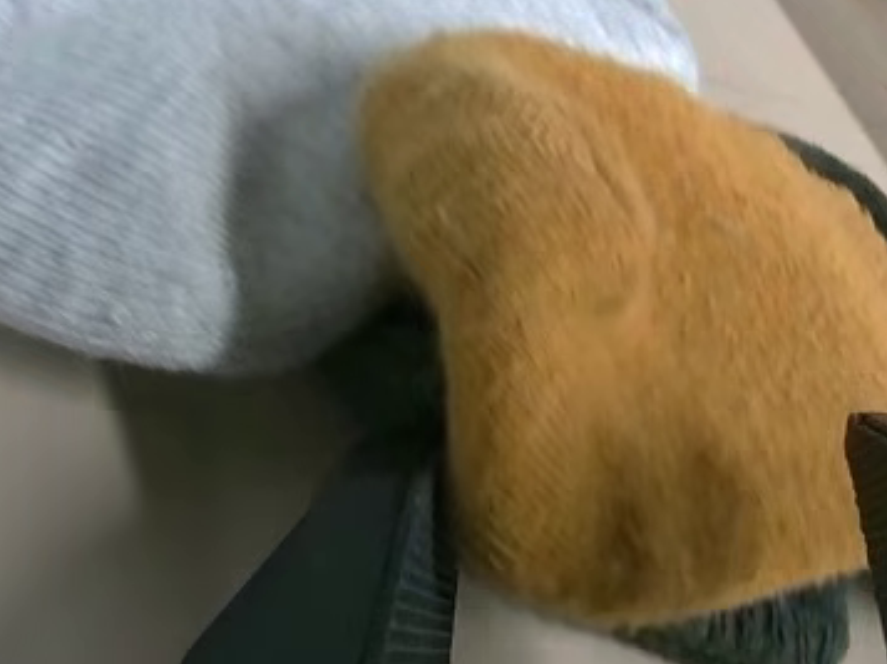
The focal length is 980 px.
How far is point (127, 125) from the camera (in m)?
0.093
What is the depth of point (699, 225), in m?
0.120
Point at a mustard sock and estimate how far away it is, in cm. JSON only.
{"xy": [642, 371], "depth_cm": 10.2}
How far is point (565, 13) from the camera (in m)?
0.168
